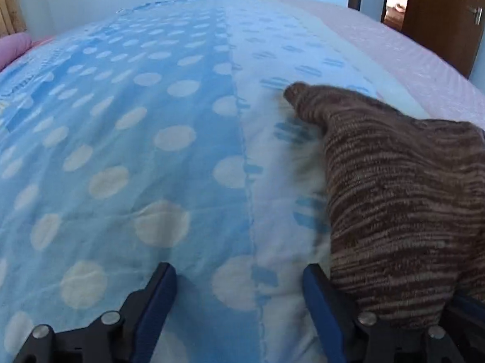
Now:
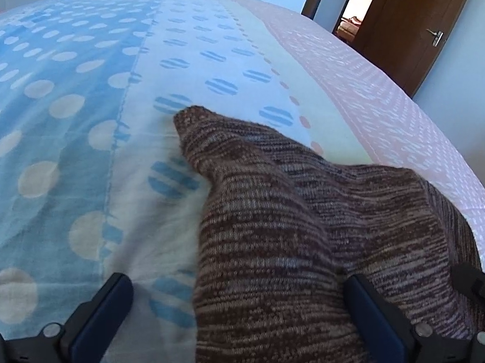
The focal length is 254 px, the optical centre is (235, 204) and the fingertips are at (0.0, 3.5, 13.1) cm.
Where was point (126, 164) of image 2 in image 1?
[253, 124]
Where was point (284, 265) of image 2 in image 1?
[386, 157]
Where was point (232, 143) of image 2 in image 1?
[332, 95]
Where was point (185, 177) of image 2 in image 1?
[302, 131]
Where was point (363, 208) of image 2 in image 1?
[437, 143]
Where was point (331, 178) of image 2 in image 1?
[410, 124]
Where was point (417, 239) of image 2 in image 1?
[481, 163]
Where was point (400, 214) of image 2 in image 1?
[465, 148]
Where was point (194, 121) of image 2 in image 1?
[301, 90]
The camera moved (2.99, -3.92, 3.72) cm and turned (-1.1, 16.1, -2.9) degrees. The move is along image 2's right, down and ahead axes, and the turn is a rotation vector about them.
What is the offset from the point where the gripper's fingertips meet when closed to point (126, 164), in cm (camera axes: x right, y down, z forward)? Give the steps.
Same point in image 1: (253, 124)
Lens distortion: too large to triangulate
Estimated depth ≈ 14.0 cm
Right of the camera ≈ -6.5 cm
Down from the camera ≈ -2.4 cm
From the fingertips = (right, down, depth) − fingertips = (-6.5, -2.4, 14.0) − (0.0, 3.5, 13.1) = (-6.5, -5.9, 0.9) cm
Would closing now pinch that exact spot? no
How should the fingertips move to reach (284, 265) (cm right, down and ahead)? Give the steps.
Same point in image 1: (386, 157)
Lens distortion: large, but it has little effect on this depth
Without the rotation = (386, 157) rotated by (1.1, -16.1, 2.9) degrees = (304, 163)
Parallax in y = 163 − 265 = -102 px
Pixels from centre = 163 − 204 = -41 px
Depth = (focal length × move down − pixels from centre × move ahead) / parallax = (254 × (-3.92) − (-41) × 3.72) / (-102) = (-995.68 − (-152.52)) / (-102) = -843.16 / (-102) = 8.3 cm
Right of the camera = (x − centre x) × depth / focal length = (284 − 235) × 8.3 / 254 = 1.6 cm
Down from the camera = (y − centre y) × depth / focal length = (265 − 204) × 8.3 / 254 = 2.0 cm
From the fingertips = (right, down, depth) − fingertips = (1.6, 2.0, 8.3) − (0.0, 3.5, 13.1) = (1.6, -1.5, -4.8) cm
Would closing now pinch that exact spot? no
